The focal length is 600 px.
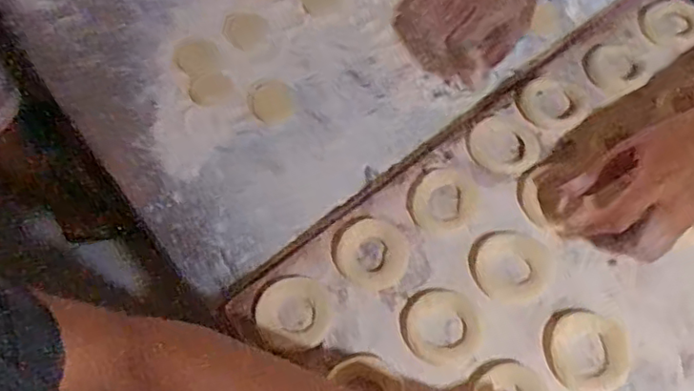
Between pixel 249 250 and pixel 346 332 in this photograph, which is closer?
pixel 346 332

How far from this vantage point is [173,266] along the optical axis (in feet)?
1.855

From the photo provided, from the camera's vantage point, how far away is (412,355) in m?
0.515

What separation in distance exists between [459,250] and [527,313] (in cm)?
8.0

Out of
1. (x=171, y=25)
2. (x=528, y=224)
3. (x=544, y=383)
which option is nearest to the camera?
(x=544, y=383)

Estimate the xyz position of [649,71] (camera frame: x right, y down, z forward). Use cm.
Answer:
(31.8, -13.1, 63.3)

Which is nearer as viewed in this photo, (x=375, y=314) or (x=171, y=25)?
(x=375, y=314)

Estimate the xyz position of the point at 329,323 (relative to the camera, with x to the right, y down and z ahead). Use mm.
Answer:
(-15, 110, 520)

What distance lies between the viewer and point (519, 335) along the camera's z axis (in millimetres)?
521

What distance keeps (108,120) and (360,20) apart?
0.296 metres

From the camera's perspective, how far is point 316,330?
0.518 meters

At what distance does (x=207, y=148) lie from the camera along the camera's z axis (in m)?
0.606

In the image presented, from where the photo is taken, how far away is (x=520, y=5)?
62.3 centimetres

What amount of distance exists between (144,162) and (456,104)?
328 millimetres

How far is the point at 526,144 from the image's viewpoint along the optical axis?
1.944 feet

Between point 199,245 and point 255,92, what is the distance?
0.572 feet

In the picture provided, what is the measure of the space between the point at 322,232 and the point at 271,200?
6.5 centimetres

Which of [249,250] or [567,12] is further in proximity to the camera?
[567,12]

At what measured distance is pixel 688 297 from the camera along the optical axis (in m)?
0.534

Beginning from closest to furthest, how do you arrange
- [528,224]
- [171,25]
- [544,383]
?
[544,383], [528,224], [171,25]

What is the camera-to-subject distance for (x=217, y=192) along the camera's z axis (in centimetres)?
59.2

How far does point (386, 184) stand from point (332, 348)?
169mm

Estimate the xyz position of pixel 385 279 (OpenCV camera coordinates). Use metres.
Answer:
(0.034, 0.075, 0.538)
